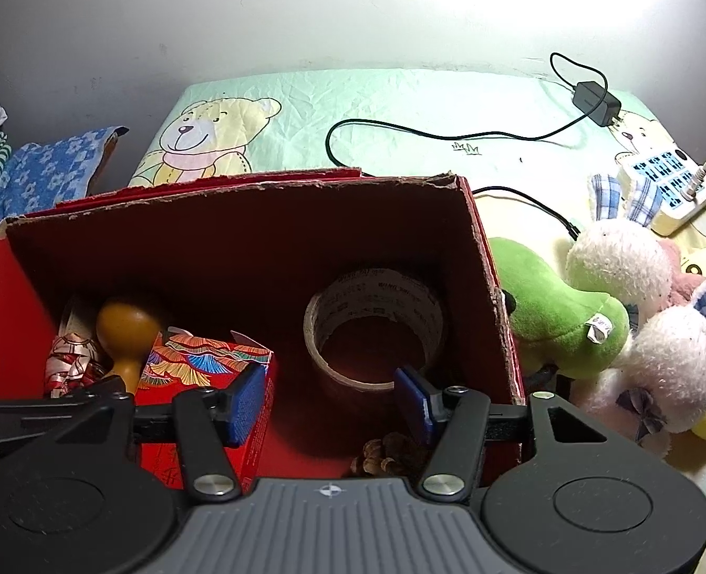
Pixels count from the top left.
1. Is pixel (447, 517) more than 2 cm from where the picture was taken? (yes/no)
Yes.
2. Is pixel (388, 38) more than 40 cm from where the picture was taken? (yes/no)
Yes.
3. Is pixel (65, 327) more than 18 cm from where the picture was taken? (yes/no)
Yes.
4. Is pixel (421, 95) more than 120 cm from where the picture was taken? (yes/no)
No.
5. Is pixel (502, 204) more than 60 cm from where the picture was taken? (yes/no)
No.
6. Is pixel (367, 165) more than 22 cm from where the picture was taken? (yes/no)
Yes.
